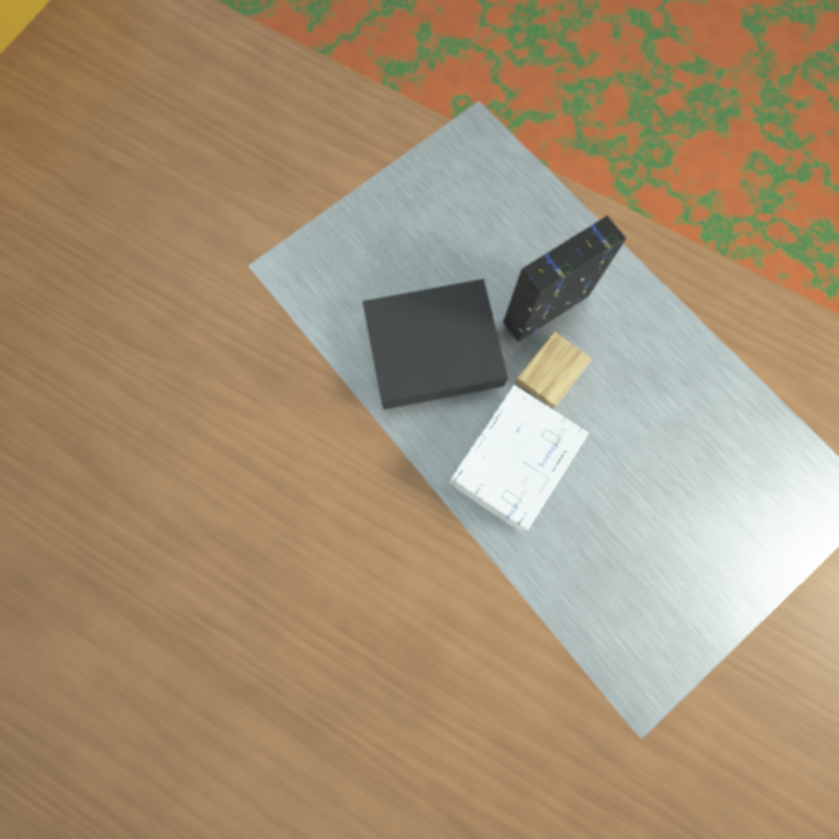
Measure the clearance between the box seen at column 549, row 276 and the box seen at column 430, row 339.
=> 0.015 metres
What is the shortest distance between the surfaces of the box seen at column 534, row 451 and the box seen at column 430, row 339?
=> 0.011 metres
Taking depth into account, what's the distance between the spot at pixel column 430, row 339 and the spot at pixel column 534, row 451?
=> 0.157 metres
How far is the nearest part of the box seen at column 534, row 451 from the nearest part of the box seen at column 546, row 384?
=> 0.014 metres
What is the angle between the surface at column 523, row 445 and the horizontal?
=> 0 degrees
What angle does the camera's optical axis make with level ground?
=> 77 degrees
